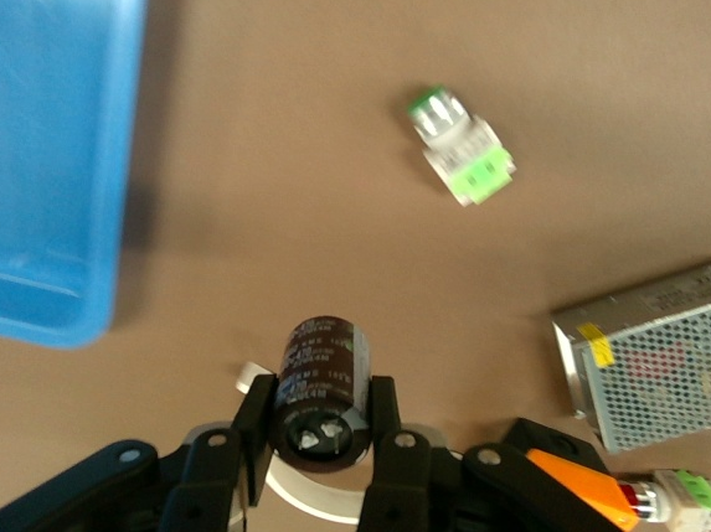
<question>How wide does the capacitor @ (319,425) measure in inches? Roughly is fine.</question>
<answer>about 1 inch</answer>
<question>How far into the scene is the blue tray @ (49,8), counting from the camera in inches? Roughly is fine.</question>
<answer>about 10 inches</answer>
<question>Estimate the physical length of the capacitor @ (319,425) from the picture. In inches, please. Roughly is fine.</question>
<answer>about 2 inches</answer>
